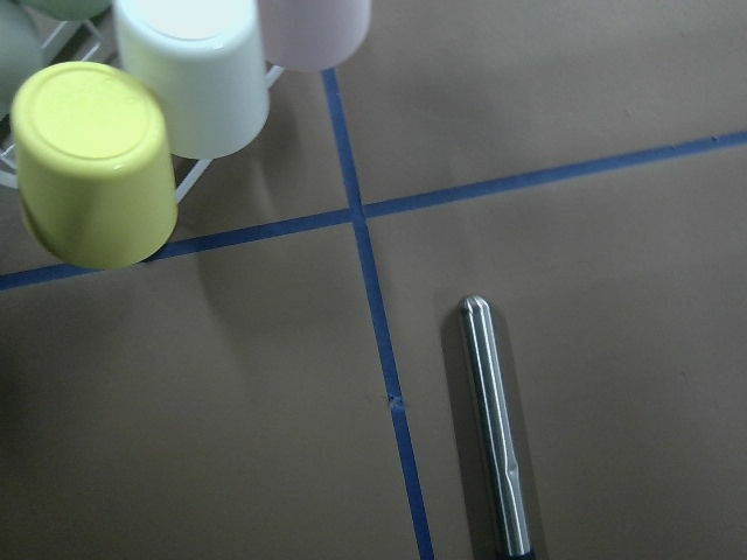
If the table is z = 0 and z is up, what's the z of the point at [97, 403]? It's 0.000 m up.
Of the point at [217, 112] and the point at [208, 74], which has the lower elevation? It's the point at [217, 112].
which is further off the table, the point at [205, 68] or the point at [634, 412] It's the point at [205, 68].
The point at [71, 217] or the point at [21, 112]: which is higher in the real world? The point at [21, 112] is higher.
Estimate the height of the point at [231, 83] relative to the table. It's 0.130 m up.
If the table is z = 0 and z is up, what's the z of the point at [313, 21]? It's 0.117 m up.
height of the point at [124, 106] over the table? It's 0.144 m up.
